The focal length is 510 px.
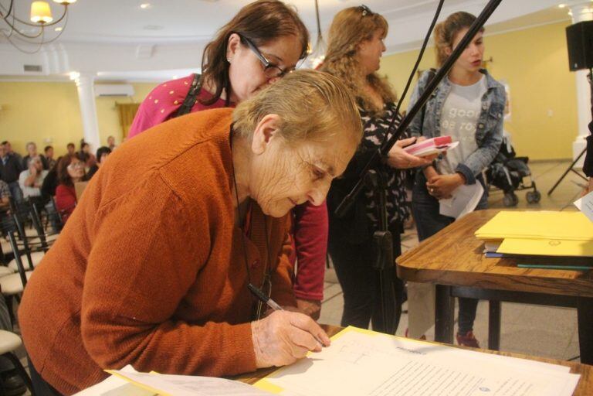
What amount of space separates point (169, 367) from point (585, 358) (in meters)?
0.77

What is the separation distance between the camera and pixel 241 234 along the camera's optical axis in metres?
0.86

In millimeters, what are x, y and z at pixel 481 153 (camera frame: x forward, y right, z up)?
(2074, 754, 181)

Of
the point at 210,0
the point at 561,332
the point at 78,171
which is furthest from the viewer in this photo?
the point at 210,0

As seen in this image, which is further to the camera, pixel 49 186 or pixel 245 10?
pixel 49 186

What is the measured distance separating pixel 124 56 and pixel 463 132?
997 centimetres

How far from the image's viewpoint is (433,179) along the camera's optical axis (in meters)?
2.01

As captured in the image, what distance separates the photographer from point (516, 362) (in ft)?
2.35

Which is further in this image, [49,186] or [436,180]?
[49,186]

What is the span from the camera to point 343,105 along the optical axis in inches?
31.8

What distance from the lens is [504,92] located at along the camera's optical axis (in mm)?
2107

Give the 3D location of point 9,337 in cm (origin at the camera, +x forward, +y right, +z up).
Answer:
(204, -115, -56)

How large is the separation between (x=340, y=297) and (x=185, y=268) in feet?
8.72

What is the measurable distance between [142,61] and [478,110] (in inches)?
395

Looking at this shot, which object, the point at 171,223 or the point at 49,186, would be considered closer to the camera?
the point at 171,223

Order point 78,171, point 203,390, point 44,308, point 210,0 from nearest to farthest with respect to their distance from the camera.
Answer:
1. point 203,390
2. point 44,308
3. point 78,171
4. point 210,0

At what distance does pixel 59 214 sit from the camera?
4875 millimetres

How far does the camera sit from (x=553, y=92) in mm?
10719

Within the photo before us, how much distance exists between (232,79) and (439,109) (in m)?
1.04

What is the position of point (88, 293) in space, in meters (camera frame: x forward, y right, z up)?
(0.69, -0.28, -0.13)

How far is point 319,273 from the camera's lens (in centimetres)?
134

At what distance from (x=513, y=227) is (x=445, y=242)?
0.16 metres

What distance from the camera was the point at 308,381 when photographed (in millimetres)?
714
